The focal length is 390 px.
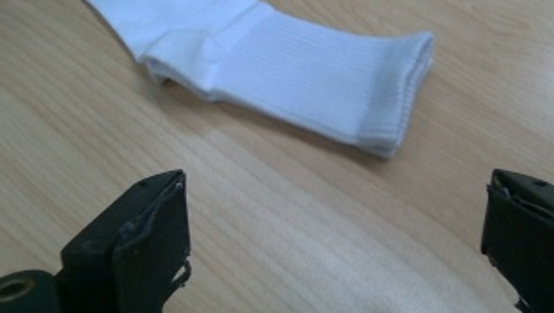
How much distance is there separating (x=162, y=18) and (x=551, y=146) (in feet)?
0.755

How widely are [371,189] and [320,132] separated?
3.7 centimetres

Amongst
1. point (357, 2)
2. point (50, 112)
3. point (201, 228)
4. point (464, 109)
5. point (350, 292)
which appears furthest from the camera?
point (357, 2)

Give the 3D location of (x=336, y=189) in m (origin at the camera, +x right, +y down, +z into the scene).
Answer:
(0.029, 0.016, 0.183)

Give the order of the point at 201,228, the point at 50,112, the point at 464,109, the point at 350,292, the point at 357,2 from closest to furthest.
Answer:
the point at 350,292 → the point at 201,228 → the point at 464,109 → the point at 50,112 → the point at 357,2

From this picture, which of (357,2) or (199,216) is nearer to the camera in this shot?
(199,216)

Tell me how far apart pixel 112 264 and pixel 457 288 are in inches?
5.59

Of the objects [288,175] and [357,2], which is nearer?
[288,175]

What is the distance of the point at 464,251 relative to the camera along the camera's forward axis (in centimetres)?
16.3

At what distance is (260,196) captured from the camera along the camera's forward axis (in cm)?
18.5

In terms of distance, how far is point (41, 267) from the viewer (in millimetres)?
176

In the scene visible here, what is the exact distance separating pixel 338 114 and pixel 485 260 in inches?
3.72

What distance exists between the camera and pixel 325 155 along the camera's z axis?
0.635 ft

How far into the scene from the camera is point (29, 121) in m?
0.220

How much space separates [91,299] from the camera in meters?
0.065

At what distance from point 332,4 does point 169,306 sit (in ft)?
0.668

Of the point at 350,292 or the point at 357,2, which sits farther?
the point at 357,2

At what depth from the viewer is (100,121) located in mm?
216

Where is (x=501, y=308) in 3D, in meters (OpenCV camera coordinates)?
(0.092, 0.062, 0.149)

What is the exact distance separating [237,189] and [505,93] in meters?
0.155

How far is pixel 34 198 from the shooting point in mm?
195

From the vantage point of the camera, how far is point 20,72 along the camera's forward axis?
0.791 ft

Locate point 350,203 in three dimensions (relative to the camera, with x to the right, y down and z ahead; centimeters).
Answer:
(3.5, 2.2, 17.9)
